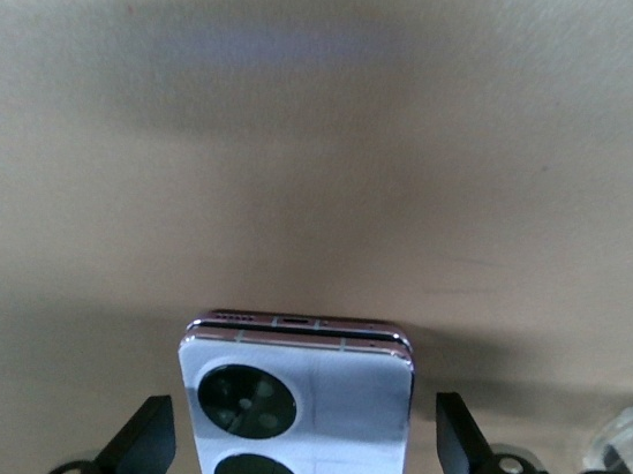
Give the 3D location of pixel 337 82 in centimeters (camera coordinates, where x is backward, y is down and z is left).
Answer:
(-11.3, -3.9, -0.5)

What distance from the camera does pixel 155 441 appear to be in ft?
0.44

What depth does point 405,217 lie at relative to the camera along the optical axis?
0.13m

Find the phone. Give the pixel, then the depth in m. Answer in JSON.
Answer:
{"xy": [295, 423], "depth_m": 0.149}

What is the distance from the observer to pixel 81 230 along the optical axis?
146 millimetres

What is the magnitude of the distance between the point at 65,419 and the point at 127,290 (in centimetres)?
7.9

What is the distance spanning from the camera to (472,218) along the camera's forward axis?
0.12m

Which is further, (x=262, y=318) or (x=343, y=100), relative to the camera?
(x=262, y=318)

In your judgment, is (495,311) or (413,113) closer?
(413,113)

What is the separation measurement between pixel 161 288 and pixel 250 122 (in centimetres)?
6.6

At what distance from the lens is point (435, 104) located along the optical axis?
111 millimetres

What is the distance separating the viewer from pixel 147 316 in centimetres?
15.7

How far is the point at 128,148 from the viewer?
13.1cm

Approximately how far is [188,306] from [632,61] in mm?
143

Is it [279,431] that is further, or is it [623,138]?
[279,431]

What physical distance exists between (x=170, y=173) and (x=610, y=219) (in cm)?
12.4

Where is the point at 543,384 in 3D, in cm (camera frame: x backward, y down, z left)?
(-14.2, 4.8, -7.5)

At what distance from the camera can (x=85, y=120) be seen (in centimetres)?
12.9
